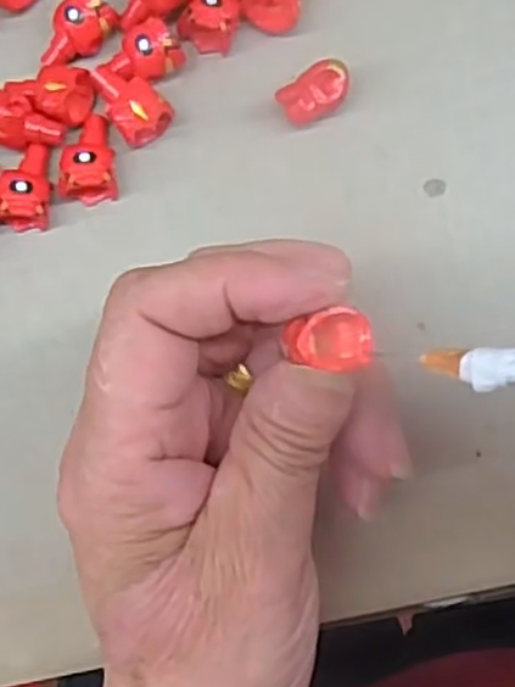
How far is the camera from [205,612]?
0.600 feet

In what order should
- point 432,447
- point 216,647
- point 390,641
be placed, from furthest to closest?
point 390,641, point 432,447, point 216,647

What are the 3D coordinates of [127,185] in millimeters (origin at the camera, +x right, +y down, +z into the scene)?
(-39, -47, 262)

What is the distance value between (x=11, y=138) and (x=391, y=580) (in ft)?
0.552

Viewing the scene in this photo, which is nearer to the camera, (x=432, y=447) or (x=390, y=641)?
(x=432, y=447)

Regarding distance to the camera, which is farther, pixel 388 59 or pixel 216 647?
pixel 388 59

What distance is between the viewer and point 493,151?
0.257 metres

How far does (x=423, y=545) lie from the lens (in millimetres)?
254

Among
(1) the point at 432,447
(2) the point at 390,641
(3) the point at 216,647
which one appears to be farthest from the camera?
(2) the point at 390,641

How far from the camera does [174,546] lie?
0.607ft

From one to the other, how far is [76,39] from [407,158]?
0.104 m

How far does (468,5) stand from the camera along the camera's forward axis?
0.866 feet

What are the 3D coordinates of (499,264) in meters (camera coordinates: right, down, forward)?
(0.069, -0.022, 0.253)

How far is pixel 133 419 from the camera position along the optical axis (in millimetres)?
181

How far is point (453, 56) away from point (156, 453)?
0.511ft

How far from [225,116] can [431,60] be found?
0.063 m

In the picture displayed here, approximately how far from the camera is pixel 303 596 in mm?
194

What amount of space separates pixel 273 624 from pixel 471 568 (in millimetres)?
91

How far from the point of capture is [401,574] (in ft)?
0.836

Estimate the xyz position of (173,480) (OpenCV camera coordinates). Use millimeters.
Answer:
(-18, 29, 187)

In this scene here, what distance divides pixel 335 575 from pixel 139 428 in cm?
9.7

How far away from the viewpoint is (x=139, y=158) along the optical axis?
0.857 feet

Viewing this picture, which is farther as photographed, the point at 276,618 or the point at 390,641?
the point at 390,641
